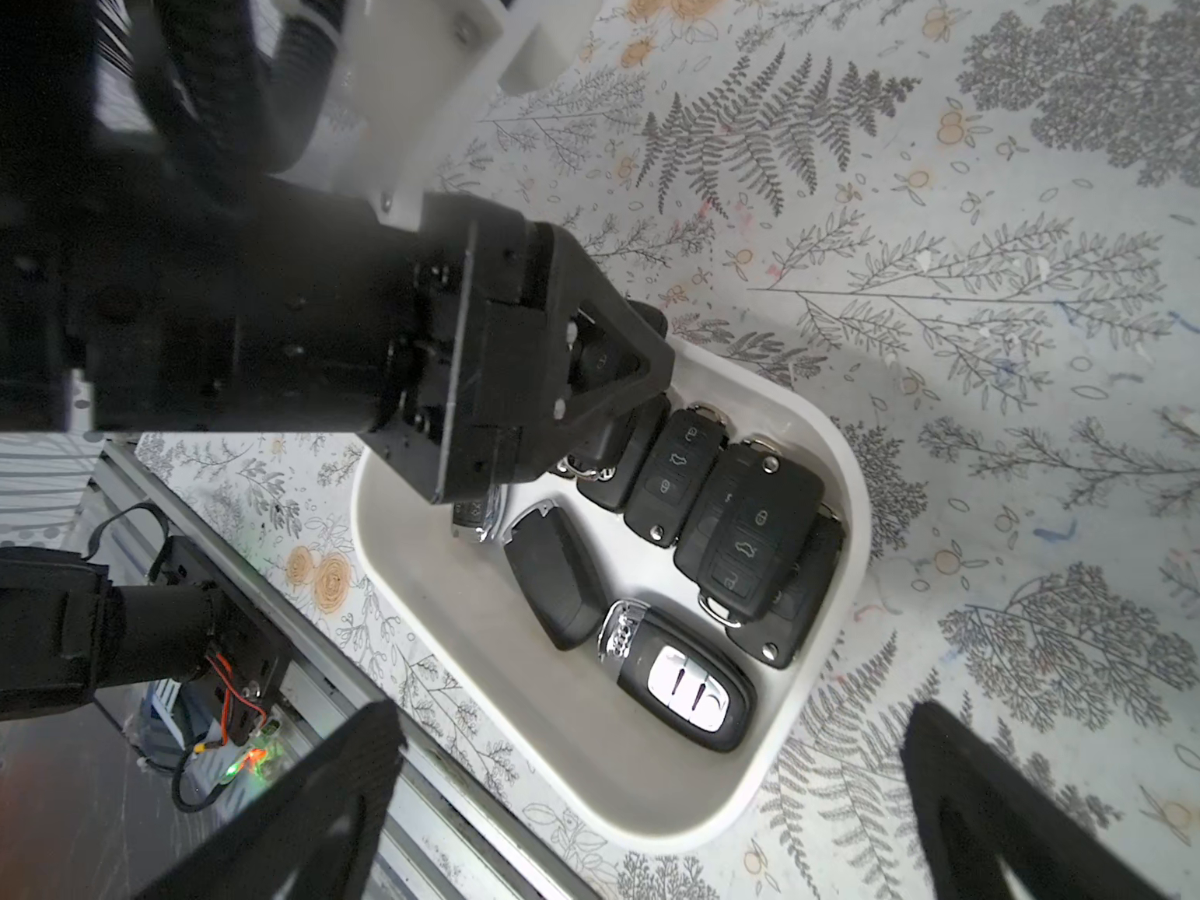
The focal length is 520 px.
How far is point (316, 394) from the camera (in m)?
0.120
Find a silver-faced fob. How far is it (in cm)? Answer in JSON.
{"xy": [677, 683], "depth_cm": 23.5}
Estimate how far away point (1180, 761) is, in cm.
17.4
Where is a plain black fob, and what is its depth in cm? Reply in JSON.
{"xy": [558, 580], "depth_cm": 27.0}
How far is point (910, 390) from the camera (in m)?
0.235
